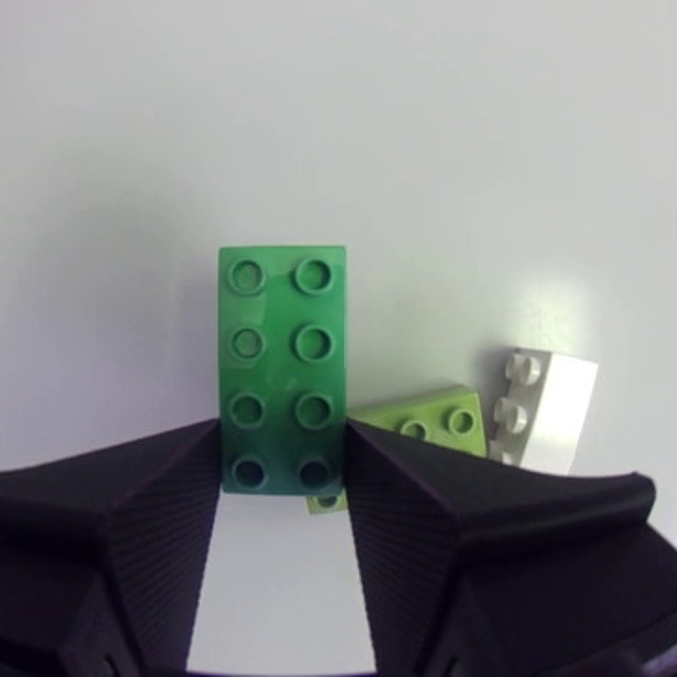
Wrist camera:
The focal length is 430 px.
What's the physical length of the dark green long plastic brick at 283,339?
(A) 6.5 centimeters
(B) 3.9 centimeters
A

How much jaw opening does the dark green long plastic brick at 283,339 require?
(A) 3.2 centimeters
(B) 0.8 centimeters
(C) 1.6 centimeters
A

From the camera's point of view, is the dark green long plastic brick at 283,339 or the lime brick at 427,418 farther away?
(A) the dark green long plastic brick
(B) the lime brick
B

